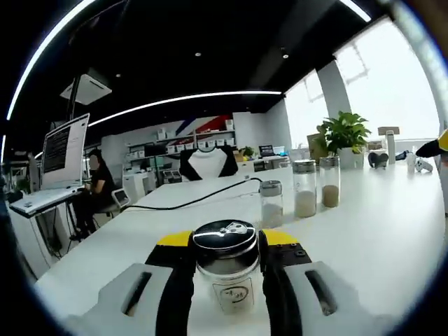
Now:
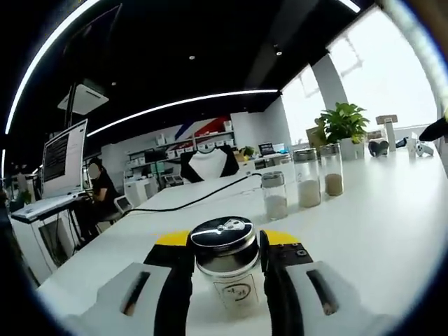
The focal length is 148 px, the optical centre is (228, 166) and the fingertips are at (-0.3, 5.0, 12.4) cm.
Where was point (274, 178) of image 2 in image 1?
[272, 188]
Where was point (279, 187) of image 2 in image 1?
[276, 196]
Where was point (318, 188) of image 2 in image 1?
[314, 199]
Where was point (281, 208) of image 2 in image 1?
[276, 216]
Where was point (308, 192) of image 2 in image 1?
[304, 203]
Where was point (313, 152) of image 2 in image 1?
[312, 165]
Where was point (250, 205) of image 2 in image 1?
[247, 210]
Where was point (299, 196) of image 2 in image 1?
[295, 206]
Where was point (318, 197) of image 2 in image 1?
[314, 208]
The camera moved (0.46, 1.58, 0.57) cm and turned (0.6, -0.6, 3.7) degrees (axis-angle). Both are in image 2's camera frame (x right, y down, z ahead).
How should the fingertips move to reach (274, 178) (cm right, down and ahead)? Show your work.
Match in image 1: (272, 188)
Lens distortion: small
Without the rotation = (272, 188) rotated by (-0.6, 0.6, -3.7) degrees = (275, 187)
Parallax in y = 187 - 178 = 9 px, too small to triangulate
Depth by eye: about 25.7 cm
Right of the camera: about 8.3 cm
Down from the camera: about 2.2 cm
From the fingertips = (right, down, depth) - fingertips = (8.3, 2.2, 25.7) - (-0.3, 5.0, 12.4) = (8.6, -2.8, 13.3) cm
Would closing now pinch that exact spot? no
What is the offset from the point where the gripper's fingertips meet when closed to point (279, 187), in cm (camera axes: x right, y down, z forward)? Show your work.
Match in image 1: (276, 196)
Lens distortion: small
Without the rotation = (276, 196) rotated by (-0.6, 0.6, -3.7) degrees = (280, 194)
Parallax in y = 194 - 187 = 7 px, too small to triangulate
Depth by eye: about 25.8 cm
Right of the camera: about 9.4 cm
Down from the camera: about 3.8 cm
From the fingertips = (right, down, depth) - fingertips = (9.4, 3.8, 25.8) - (-0.3, 5.0, 12.4) = (9.7, -1.2, 13.4) cm
Would closing now pinch that exact spot? no
